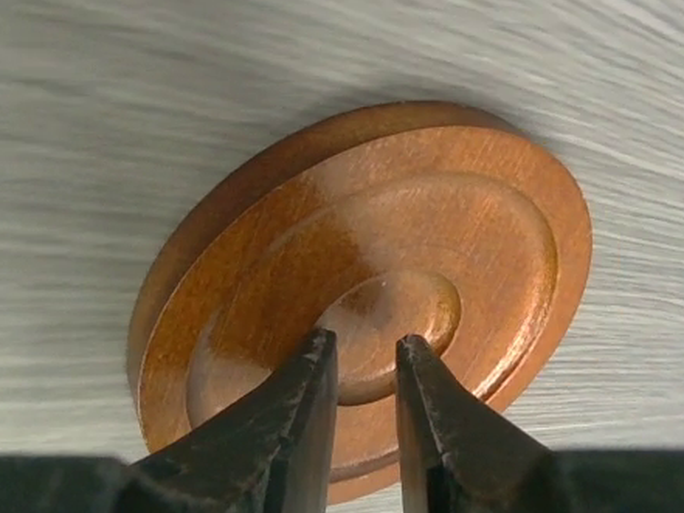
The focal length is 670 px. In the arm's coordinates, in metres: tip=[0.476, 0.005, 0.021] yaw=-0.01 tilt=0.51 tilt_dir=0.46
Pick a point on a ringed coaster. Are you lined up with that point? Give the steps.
Ringed coaster: at (397, 225)
Where the gripper would land: (360, 345)
Gap right in the picture ~ 0.008 m
Gap up in the picture ~ 0.031 m
Picture right, in the arm's axes = (cos(yaw), sin(yaw)) = (cos(-0.01), sin(-0.01)) = (1.000, -0.010)
Picture up, in the arm's axes = (-sin(yaw), cos(yaw)) = (0.010, 1.000)
Move = gap right * picture right + gap up * picture up = 0.008 * (1.000, -0.010) + 0.031 * (0.010, 1.000) = (0.008, 0.031) m
New position = tip + move = (0.476, 0.005) + (0.008, 0.031) = (0.484, 0.036) m
Length of the move = sqrt(0.008**2 + 0.031**2) = 0.032 m
Lined up (within 0.02 m)? 0.032 >= 0.02, so no
